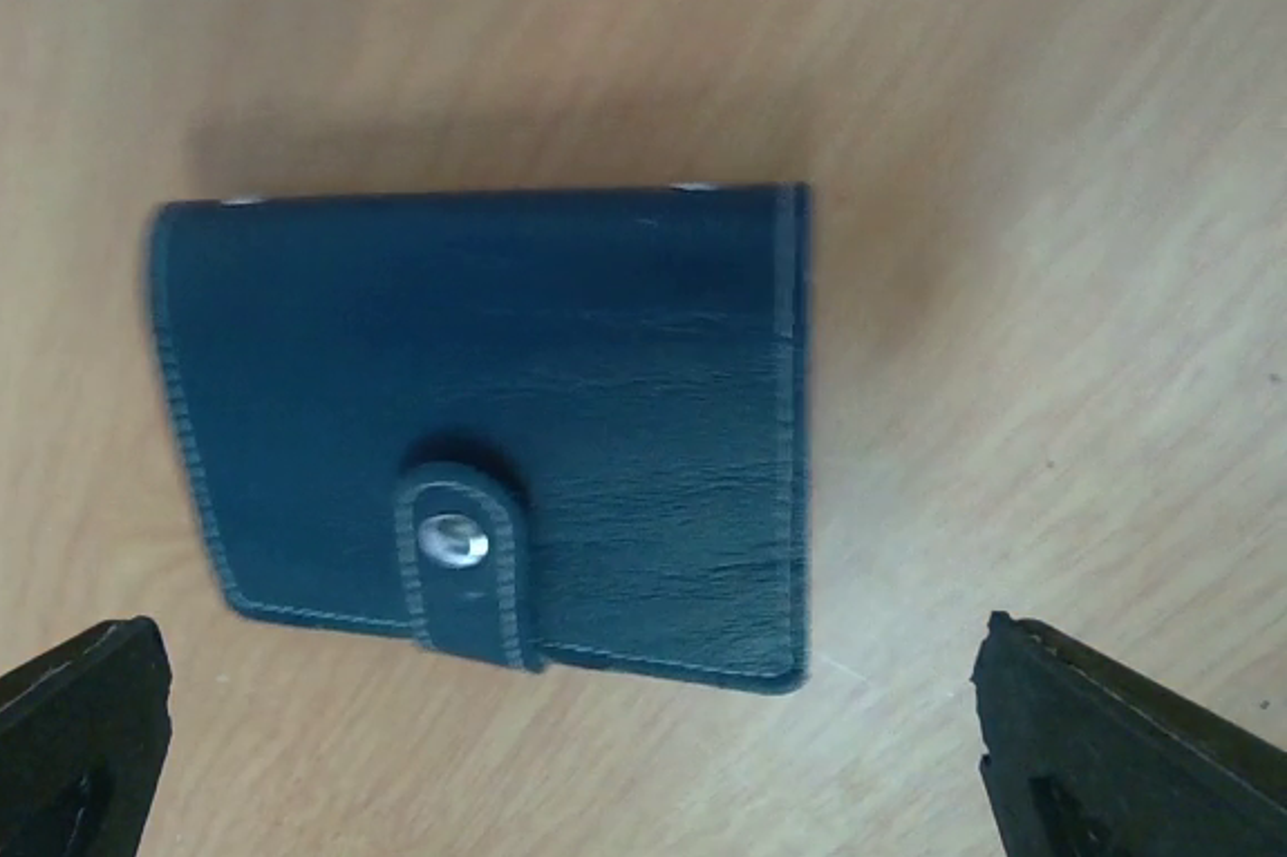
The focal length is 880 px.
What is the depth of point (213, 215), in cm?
13.7
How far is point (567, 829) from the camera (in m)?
0.179
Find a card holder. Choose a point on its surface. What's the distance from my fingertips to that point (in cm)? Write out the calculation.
Where the fingertips would meet: at (570, 665), depth ≈ 9.5 cm
Card holder: at (489, 426), depth ≈ 12.9 cm
Ahead = object depth - fingertip depth = 12.9 - 9.5 = 3.4 cm
Right of the fingertips ≈ -1.2 cm
Down from the fingertips ≈ -2.3 cm
Total distance = √(ahead² + right² + down²) = √(3.4² + (-1.2)² + (-2.3)²) = 4.3 cm
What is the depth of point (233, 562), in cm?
15.1
